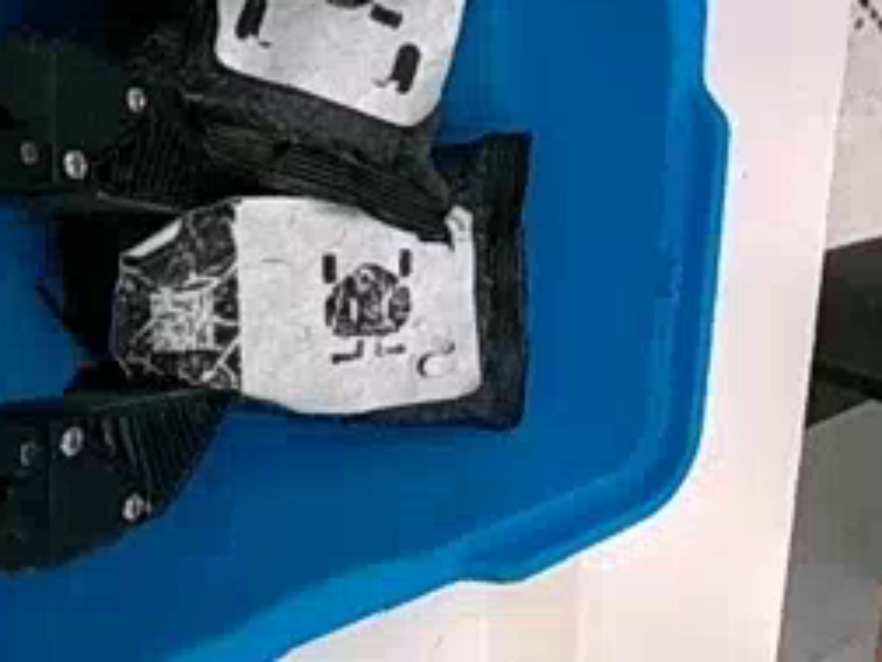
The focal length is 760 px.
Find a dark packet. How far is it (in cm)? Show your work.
Pixel: (292, 302)
Edge pixels: (118, 276), (524, 282)
Size in pixels = sqrt((524 - 118)^2 + (282 - 276)^2) = 406 px
Real size ≈ 10.7 cm
Distance from the camera = focal length * real size / size in pixels = 760 * 10.7 / 406 = 20.0 cm
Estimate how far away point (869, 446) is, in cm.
206.3
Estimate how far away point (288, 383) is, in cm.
18.8
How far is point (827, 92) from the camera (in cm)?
34.8
